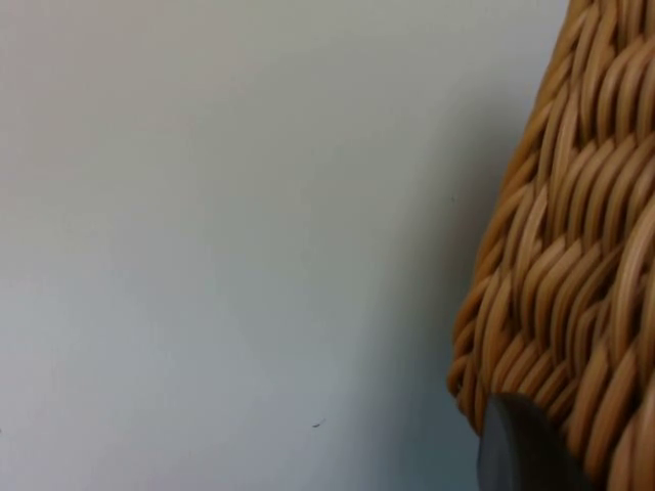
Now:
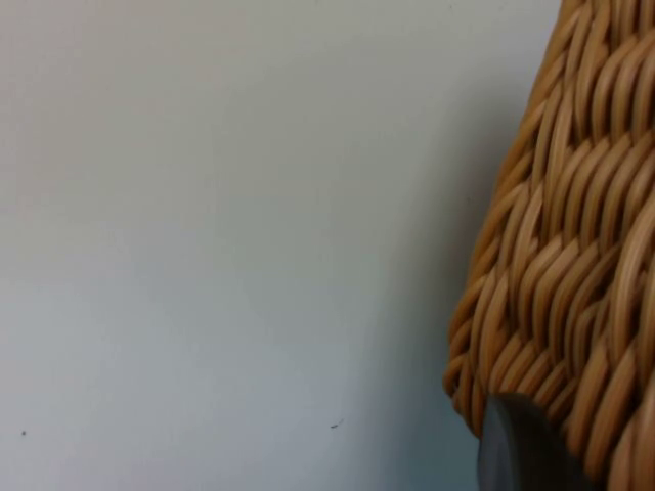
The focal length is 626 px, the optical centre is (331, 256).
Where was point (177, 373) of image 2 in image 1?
[159, 372]
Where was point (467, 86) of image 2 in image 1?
[455, 87]
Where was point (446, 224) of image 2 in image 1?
[432, 225]
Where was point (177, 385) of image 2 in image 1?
[159, 383]
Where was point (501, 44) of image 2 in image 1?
[490, 46]
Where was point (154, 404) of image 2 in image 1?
[135, 402]
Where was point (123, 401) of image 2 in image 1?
[103, 399]
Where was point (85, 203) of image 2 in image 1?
[67, 198]
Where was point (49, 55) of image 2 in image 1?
[32, 48]
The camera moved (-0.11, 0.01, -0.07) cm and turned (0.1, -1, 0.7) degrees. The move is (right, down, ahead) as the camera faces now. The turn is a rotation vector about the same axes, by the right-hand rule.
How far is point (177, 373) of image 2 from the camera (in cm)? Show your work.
Match in image 1: (159, 372)
Lens distortion: small
Corrected for the turn = (159, 372) rotated by (-0.1, 1, -0.7) degrees = (172, 375)
Parallax in x = 172 − 177 = -5 px, too small to triangulate
Depth ≈ 18.9 cm
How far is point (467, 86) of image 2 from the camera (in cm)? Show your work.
Match in image 1: (455, 87)
Lens distortion: small
Corrected for the turn = (455, 87) rotated by (-0.1, 1, -0.7) degrees = (464, 86)
Parallax in x = 464 − 467 = -3 px, too small to triangulate
Depth ≈ 24.6 cm
